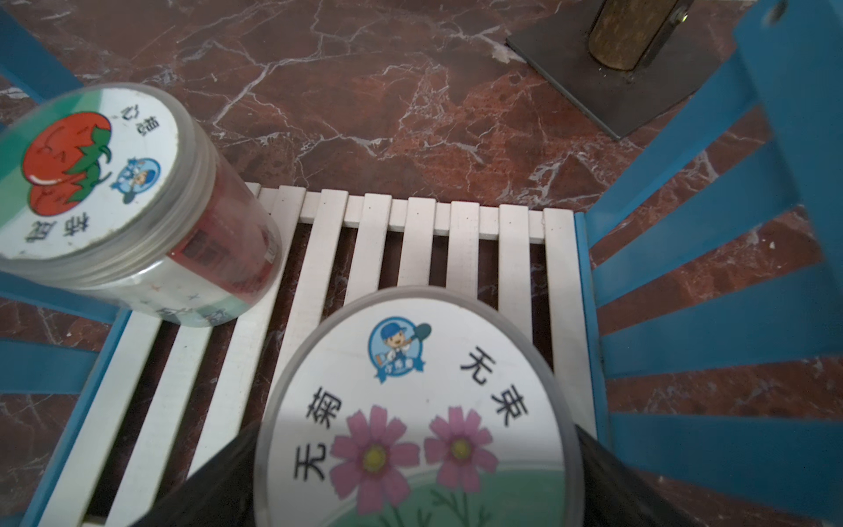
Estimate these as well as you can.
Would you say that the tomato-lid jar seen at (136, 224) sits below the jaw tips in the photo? No.
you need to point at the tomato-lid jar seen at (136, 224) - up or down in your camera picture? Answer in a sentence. In the camera picture, the jaws need to travel toward the tomato-lid jar seen at (136, 224) by going up.
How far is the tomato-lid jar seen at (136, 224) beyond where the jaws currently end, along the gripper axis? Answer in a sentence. Ignoring sideways offset, the tomato-lid jar seen at (136, 224) is ahead of the fingertips along the tool axis by 3.4 cm.
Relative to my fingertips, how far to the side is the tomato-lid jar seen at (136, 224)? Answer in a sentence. Laterally, the tomato-lid jar seen at (136, 224) lies away from the gripper tips by 9.6 cm to the left.
